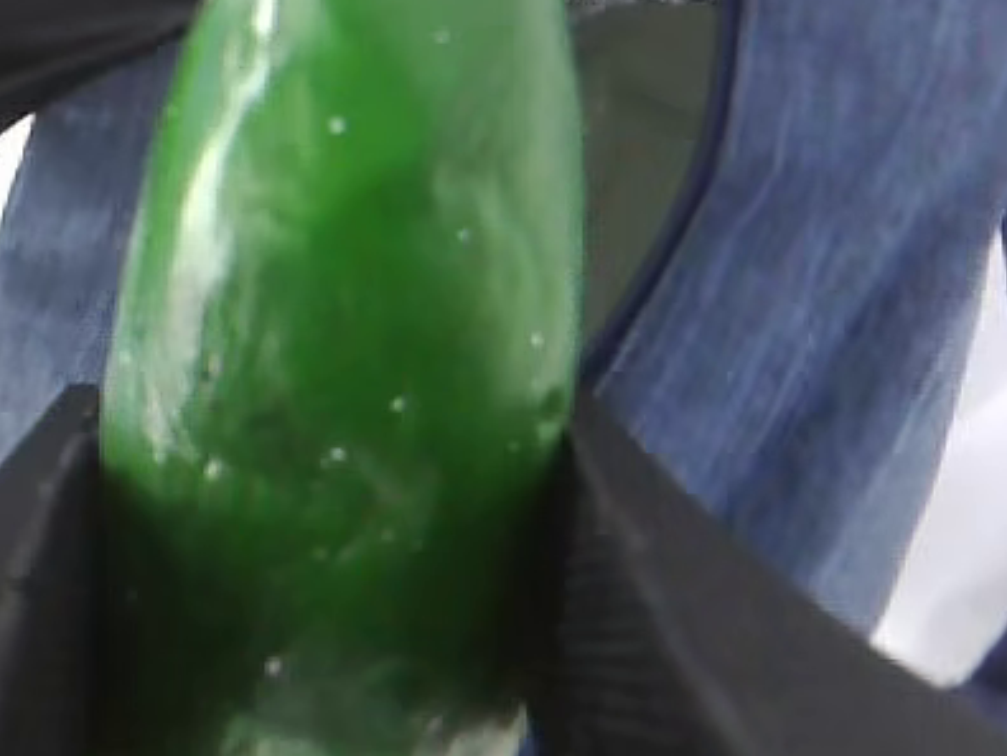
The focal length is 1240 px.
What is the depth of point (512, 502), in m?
0.099
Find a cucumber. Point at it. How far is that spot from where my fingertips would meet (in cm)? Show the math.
Where the fingertips would meet: at (314, 464), depth ~ 12.1 cm
Cucumber: at (347, 339), depth ~ 9.3 cm
Forward = object depth - fingertip depth = 9.3 - 12.1 = -2.8 cm
Right of the fingertips ~ 0.3 cm
Down from the fingertips ~ -1.5 cm
Distance = sqrt(forward**2 + right**2 + down**2) = sqrt((-2.8)**2 + 0.3**2 + (-1.5)**2) = 3.2 cm
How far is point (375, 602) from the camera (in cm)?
9.8
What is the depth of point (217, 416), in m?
0.096
